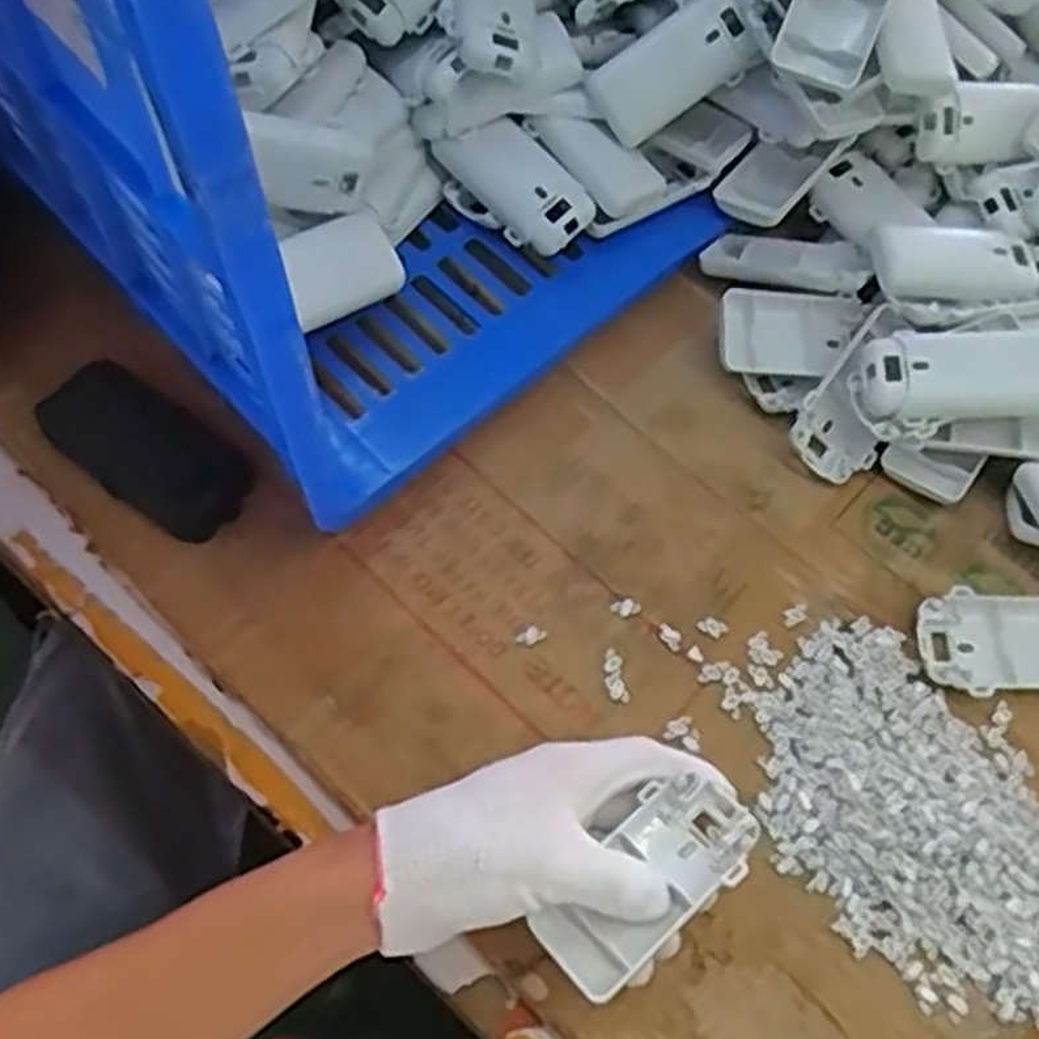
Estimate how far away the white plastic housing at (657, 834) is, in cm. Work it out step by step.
Edges: (554, 962), (732, 793)
Physical span ~ 9.8 cm
Span in the image = sqrt((732 - 554)**2 + (962 - 793)**2) = 245 px
Focal length ~ 1010 px
Distance from the camera = focal length * physical span / span in the image = 1010 * 9.8 / 245 = 40.4 cm
